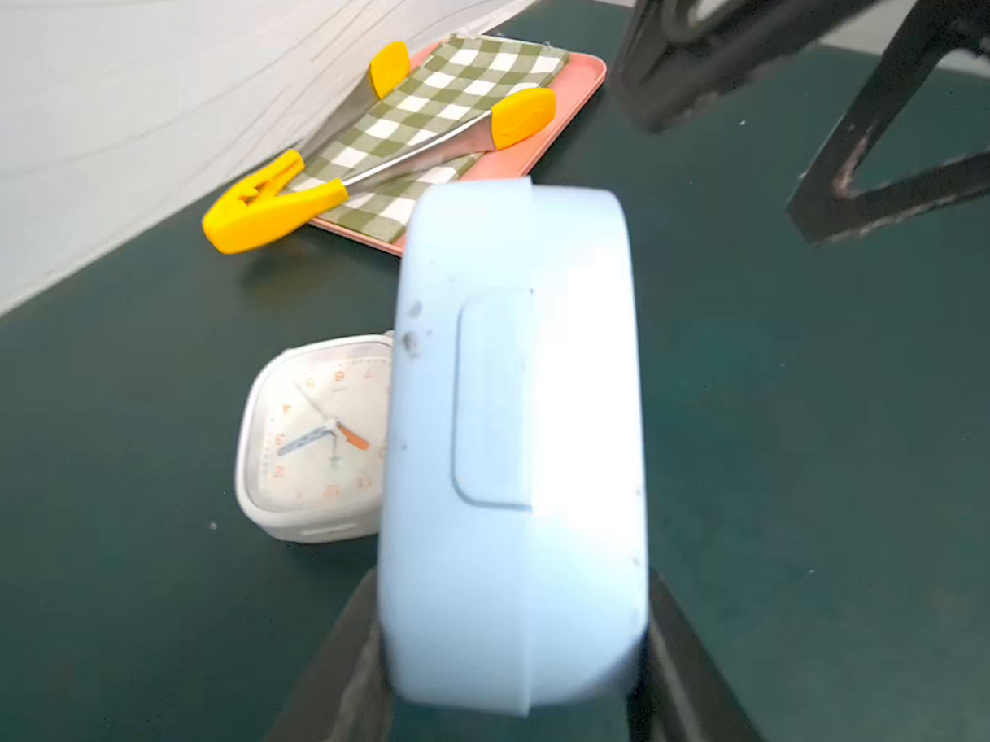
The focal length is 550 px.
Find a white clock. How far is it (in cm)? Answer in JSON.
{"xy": [313, 430], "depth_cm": 26.9}
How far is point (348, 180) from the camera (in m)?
0.430
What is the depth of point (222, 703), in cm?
23.0
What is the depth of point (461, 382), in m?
0.081
